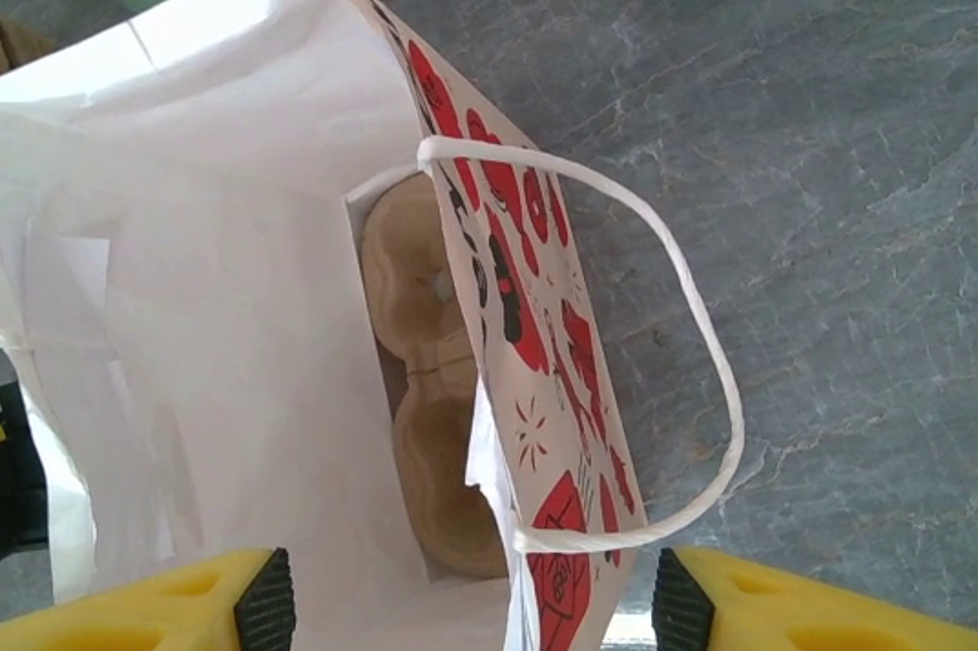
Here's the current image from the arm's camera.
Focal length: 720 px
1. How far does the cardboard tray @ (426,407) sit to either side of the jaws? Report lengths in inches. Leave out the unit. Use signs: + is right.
-0.9
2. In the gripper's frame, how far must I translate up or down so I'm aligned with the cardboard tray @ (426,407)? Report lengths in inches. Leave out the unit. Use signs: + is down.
5.4
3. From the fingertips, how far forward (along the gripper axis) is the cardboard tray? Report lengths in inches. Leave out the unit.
9.8
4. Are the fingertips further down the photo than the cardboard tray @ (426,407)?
yes
